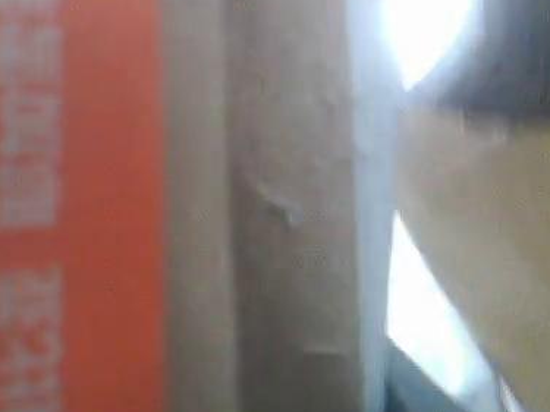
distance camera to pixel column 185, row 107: 2.4 in
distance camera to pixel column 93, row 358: 2.2 in
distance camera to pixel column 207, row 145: 2.4 in
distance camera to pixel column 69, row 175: 2.1 in
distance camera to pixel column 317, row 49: 2.7 in
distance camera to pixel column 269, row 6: 2.5 in
